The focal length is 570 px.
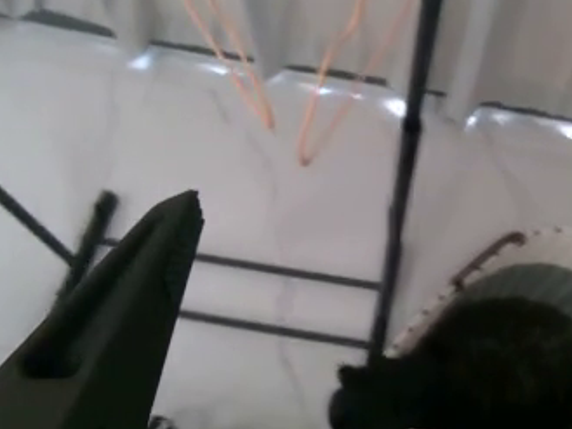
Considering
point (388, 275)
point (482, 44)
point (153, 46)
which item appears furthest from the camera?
point (153, 46)

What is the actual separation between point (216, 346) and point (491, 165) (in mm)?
827

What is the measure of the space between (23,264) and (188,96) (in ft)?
1.970

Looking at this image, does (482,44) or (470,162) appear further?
(470,162)

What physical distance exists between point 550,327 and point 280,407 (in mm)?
593

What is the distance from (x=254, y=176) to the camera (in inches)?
58.40

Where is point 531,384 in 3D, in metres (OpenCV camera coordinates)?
(0.518, 0.362, 1.121)

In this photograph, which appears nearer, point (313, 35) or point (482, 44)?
point (482, 44)

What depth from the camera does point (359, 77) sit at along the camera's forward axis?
5.128 ft

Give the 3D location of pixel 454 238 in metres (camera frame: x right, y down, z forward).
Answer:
(0.418, 0.061, 1.347)

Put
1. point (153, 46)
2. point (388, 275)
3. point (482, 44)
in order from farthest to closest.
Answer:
1. point (153, 46)
2. point (482, 44)
3. point (388, 275)

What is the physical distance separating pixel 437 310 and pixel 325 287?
496 mm

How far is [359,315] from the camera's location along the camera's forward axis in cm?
128.1

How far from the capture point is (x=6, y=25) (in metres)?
1.789

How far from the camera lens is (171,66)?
1.671 m

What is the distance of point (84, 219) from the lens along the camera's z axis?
1470 mm

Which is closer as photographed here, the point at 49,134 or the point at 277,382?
the point at 277,382

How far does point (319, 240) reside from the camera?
1.380 metres

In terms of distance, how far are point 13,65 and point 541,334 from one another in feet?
5.228

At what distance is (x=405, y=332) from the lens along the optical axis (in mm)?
803

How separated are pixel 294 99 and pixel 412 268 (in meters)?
0.588

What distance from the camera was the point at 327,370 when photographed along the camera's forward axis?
1228mm

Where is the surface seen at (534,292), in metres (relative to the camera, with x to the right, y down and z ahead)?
(0.493, 0.156, 1.054)
